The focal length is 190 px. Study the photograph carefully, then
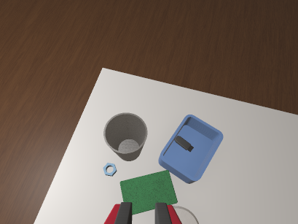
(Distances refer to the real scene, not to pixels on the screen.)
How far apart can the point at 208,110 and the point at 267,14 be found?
5.284 ft

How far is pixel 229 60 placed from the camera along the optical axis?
1418 millimetres

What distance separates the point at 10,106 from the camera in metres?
1.184

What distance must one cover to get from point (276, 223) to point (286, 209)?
41 millimetres

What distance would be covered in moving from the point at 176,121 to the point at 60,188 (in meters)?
0.306

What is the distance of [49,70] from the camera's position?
4.332 feet

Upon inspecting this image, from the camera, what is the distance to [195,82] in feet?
4.327

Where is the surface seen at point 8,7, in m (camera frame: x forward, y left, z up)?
(1.582, 1.097, 0.799)

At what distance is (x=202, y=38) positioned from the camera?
1.509m

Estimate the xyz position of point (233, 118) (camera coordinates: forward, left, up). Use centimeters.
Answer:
(48.7, -21.4, -2.0)

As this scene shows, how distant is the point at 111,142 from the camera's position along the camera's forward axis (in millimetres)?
372

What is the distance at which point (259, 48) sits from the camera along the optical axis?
148.3 cm

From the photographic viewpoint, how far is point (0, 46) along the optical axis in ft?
4.585

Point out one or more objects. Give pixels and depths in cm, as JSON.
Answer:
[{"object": "cup", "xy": [125, 135], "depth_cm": 42.7}, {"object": "tray", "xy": [195, 157], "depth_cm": 43.2}, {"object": "plug", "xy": [184, 143], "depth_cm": 43.9}, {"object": "sponge", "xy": [149, 191], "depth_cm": 36.1}, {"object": "nut", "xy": [107, 166], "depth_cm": 40.8}]
